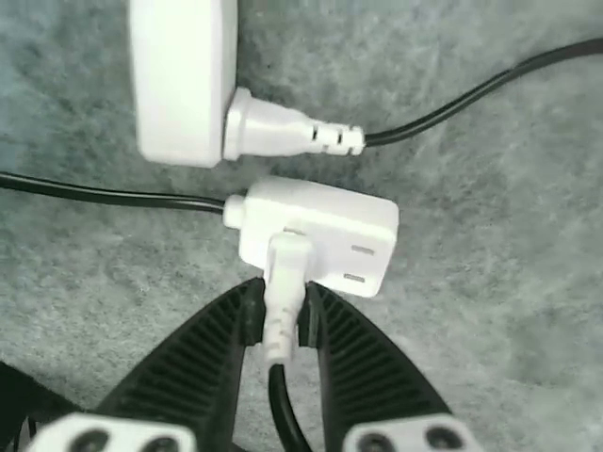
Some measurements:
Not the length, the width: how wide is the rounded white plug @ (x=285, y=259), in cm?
About 1.1 cm
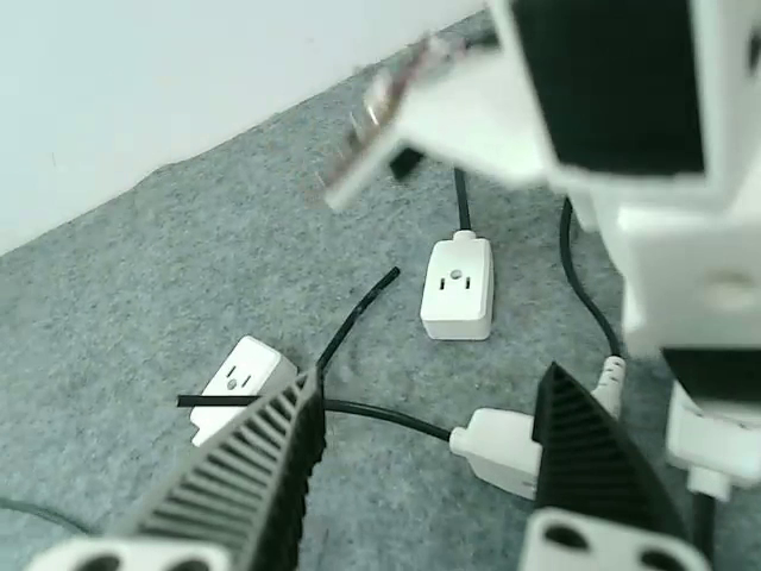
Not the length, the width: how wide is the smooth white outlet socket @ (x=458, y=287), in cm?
About 3.1 cm
